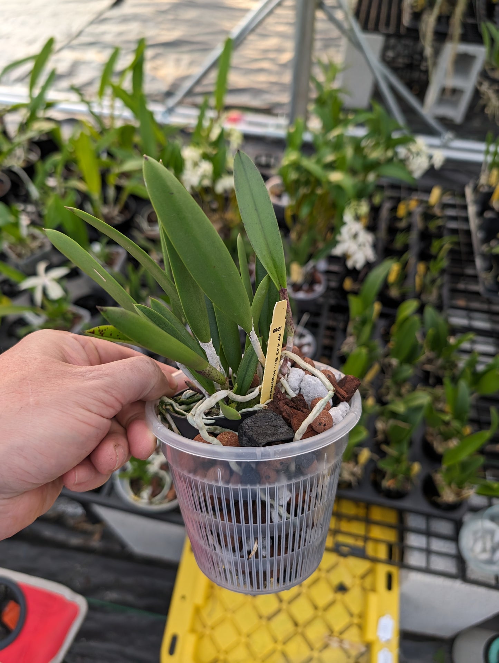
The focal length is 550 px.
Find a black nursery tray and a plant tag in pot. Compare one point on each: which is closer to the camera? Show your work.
Black nursery tray: at (415, 491), depth: about 67.8 cm
Plant tag in pot: at (273, 351), depth: about 32.4 cm
Compare the depths: 32.4 < 67.8
Closer: plant tag in pot
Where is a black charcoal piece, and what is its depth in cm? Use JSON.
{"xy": [264, 429], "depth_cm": 34.3}
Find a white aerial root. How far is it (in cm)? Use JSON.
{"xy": [210, 404], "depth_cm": 34.7}
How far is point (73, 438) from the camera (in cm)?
39.2
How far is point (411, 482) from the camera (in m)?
0.685
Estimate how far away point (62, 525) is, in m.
0.809
